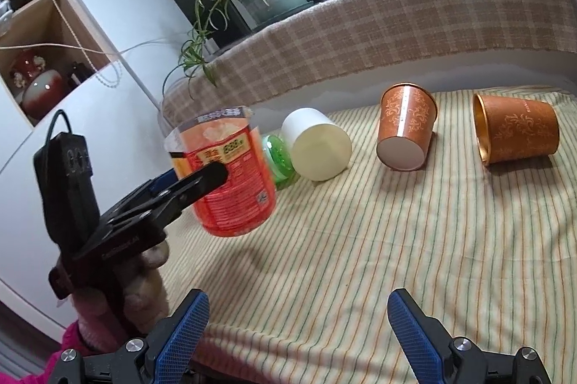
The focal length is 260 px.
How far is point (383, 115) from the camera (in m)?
0.254
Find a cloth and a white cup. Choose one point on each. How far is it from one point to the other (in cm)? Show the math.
Cloth: pixel (463, 236), depth ≈ 18.1 cm
White cup: pixel (320, 149), depth ≈ 29.1 cm
Difference in the image plane ≈ 14.5 cm
Depth difference = 29.1 - 18.1 = 11.0 cm
Total distance = √(difference in the image plane² + depth difference²) = √(14.5² + 11.0²) = 18.2 cm
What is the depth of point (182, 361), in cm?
7.8
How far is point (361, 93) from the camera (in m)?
0.407
